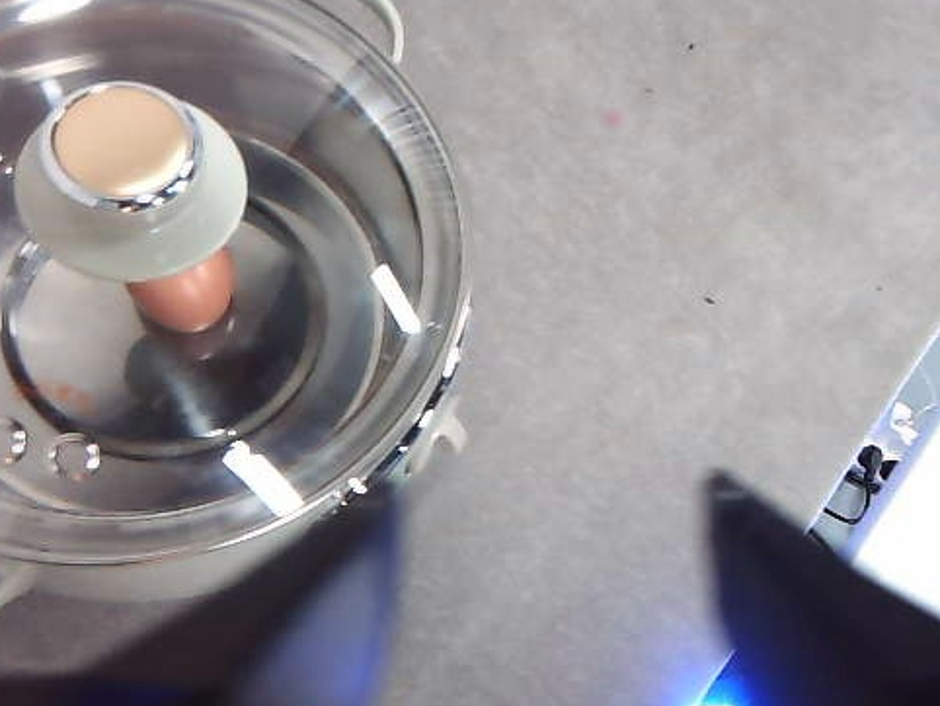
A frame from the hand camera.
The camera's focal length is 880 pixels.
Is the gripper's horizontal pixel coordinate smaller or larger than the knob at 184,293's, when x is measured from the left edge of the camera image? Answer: Larger.
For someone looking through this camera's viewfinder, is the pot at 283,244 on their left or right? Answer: Left.
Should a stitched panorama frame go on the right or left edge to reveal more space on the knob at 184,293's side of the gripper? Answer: Left.
